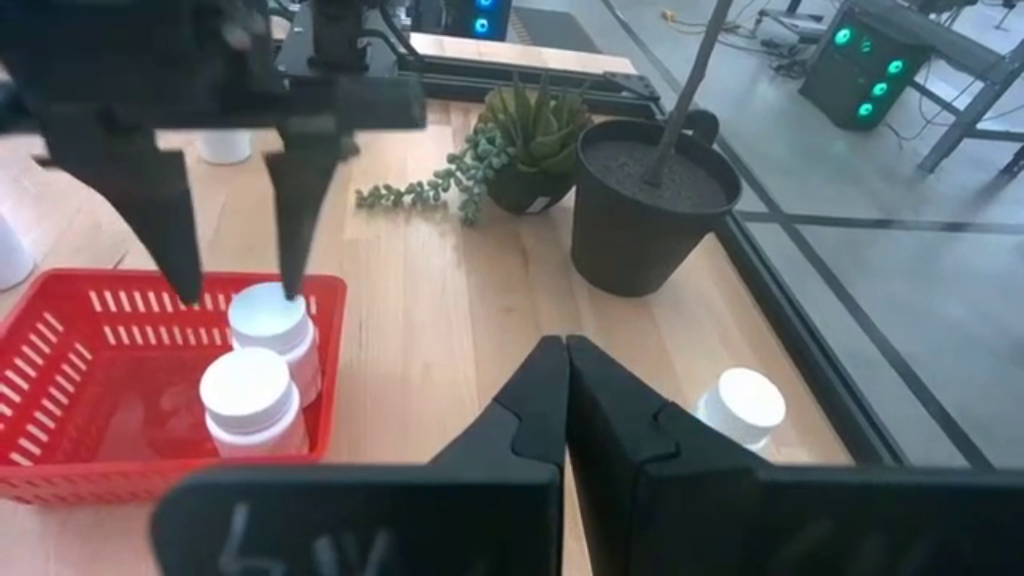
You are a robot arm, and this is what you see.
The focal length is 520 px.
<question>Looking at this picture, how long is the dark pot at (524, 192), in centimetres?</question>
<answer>Around 6.4cm, longest side.</answer>
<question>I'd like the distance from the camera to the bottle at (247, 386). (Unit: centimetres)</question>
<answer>23.0cm from the camera.</answer>
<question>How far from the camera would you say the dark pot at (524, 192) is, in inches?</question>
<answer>Its depth is about 17.0in.</answer>
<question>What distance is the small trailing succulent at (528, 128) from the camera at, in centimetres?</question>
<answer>Approximately 40.2cm.</answer>
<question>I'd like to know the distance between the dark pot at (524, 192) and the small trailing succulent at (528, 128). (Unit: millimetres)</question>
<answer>Just about 54mm.</answer>
